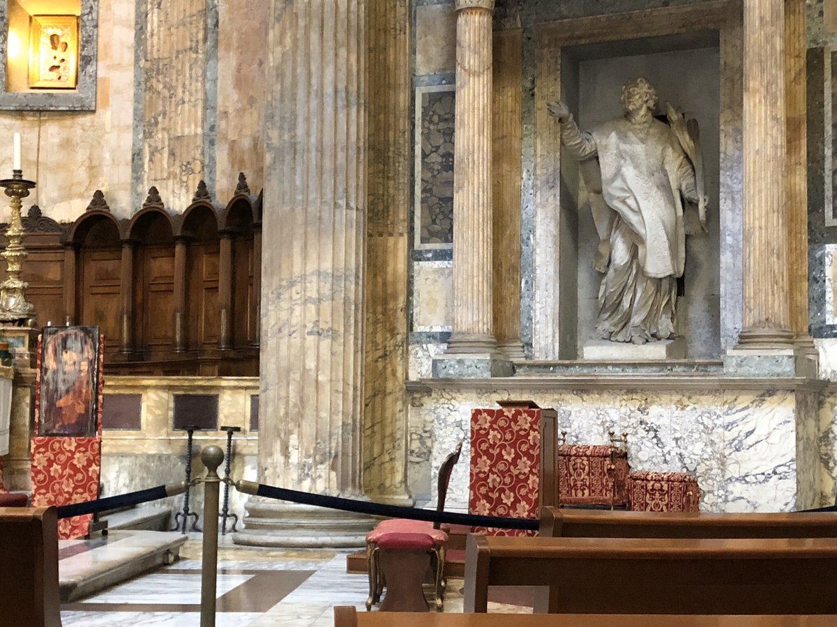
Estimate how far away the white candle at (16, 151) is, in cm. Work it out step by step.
Endpoints: (17, 132), (17, 170)
Physical span ~ 35.5 cm
Apparent span = 170 - 132 = 38 px
Focal length ~ 1150 px
Distance = focal length * physical span / apparent span = 1150 * 35.5 / 38 = 1074.3 cm
